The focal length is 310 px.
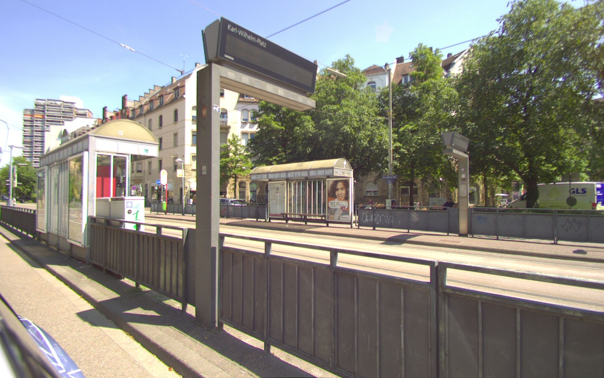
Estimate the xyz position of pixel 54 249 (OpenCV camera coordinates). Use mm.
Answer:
(-6420, 1577, 8298)

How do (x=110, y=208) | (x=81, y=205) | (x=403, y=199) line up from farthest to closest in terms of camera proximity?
(x=403, y=199), (x=81, y=205), (x=110, y=208)

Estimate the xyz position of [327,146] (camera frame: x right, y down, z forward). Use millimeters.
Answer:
(2401, -3219, 25270)

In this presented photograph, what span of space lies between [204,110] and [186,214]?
2102cm

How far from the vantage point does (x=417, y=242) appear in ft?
31.6

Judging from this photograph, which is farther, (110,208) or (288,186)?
(288,186)

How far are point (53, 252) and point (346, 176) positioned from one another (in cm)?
984

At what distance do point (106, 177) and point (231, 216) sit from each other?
1274cm

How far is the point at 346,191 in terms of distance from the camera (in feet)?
44.3

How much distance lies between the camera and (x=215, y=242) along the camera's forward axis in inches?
410

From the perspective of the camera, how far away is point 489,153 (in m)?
18.7

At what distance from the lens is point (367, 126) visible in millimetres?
23563

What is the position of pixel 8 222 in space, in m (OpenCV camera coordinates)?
(-13.54, 1.56, 14.72)

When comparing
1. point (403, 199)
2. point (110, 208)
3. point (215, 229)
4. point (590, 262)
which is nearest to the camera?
point (110, 208)

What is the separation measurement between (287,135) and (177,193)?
2170 centimetres

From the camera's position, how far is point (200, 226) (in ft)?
54.8

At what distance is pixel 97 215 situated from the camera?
19.9 feet

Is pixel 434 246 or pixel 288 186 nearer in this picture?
pixel 434 246

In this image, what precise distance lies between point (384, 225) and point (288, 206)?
17.4 feet

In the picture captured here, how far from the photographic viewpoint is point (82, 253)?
6428 mm

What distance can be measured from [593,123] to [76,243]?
20091 mm

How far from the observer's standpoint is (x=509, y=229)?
961cm

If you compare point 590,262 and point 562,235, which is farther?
point 562,235
